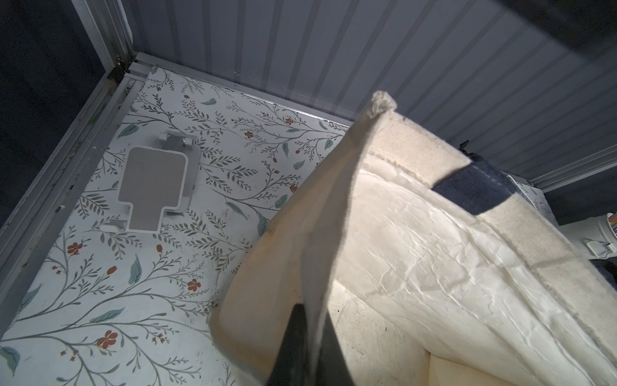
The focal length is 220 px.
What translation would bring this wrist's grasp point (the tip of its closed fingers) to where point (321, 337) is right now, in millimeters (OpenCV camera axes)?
(4, -5, -23)

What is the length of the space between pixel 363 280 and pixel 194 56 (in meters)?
0.48

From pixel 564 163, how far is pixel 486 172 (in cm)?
92.9

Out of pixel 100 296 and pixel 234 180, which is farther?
pixel 234 180

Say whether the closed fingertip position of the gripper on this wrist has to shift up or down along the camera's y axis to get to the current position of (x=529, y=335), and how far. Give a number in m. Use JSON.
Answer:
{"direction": "down", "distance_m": 0.057}

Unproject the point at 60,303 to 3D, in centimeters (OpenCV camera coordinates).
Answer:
(-26.9, 11.4, 23.4)

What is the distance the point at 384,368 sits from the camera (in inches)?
12.39

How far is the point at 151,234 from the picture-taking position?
28.8cm

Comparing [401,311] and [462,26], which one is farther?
[462,26]

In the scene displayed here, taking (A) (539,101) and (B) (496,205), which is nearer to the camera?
(B) (496,205)

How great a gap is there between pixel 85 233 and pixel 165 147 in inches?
5.70

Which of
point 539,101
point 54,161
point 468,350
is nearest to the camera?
point 468,350

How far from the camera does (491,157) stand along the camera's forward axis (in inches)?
26.67

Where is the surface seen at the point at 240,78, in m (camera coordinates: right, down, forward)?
(-0.143, -0.225, 0.462)

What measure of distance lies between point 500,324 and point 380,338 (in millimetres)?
182

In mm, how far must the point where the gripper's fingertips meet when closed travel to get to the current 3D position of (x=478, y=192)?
112

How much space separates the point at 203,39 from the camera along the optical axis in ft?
1.30

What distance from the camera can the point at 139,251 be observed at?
0.28 metres

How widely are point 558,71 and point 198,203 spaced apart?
2.395 feet

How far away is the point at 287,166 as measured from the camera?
1.339 ft

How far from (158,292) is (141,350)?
5.6cm

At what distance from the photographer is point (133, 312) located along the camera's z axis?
25.1 centimetres

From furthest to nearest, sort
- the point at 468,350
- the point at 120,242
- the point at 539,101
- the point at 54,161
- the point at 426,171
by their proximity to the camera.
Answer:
the point at 539,101
the point at 54,161
the point at 120,242
the point at 468,350
the point at 426,171

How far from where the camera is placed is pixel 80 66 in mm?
343

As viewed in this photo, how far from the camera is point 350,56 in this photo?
0.42 metres

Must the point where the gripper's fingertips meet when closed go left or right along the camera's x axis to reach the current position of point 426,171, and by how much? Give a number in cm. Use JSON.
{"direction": "right", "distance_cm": 6.6}

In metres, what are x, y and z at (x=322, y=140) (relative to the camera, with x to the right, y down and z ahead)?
(0.031, -0.104, 0.466)
